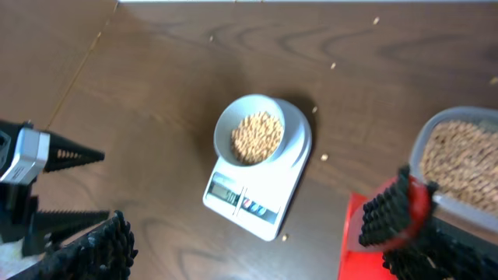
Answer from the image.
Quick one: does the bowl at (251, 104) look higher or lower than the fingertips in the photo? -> Higher.
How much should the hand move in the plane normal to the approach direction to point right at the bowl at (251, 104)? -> Right: 0.6 cm, then down: 5.2 cm.
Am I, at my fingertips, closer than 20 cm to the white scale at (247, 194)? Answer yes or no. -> No.
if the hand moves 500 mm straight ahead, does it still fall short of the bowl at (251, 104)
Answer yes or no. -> No.
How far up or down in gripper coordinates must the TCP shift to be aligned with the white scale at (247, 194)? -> Down: 19.0 cm.
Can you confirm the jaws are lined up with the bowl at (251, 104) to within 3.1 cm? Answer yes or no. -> No.
